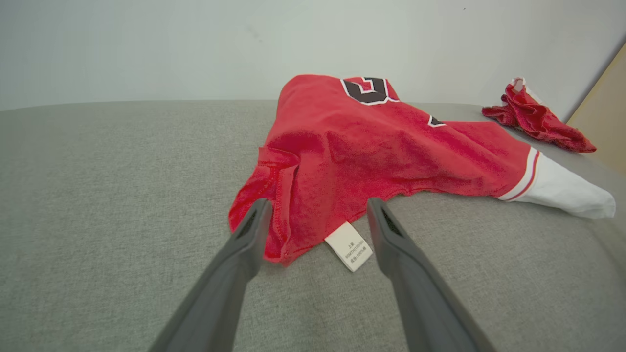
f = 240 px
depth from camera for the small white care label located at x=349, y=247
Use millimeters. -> Close to 176mm.
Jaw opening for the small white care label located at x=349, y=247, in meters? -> My estimate is 0.030m.
